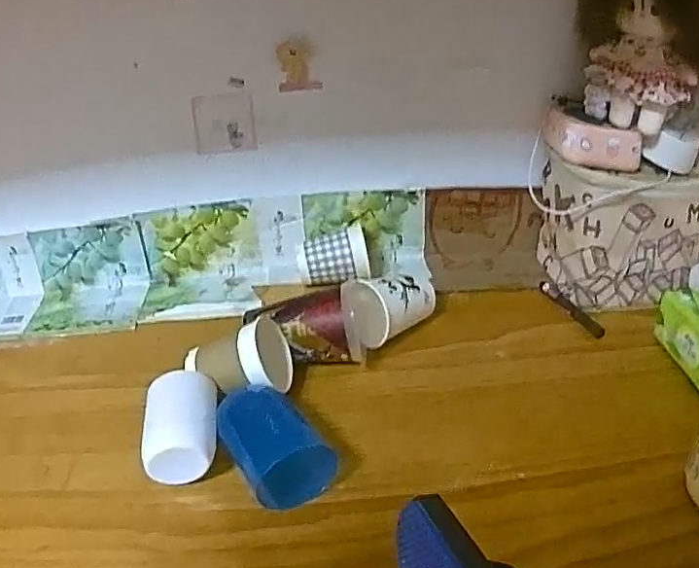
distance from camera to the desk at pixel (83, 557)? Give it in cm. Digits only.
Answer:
40.1
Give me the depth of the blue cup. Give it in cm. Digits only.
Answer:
44.0
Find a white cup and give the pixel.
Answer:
(179, 428)
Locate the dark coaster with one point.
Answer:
not in the image
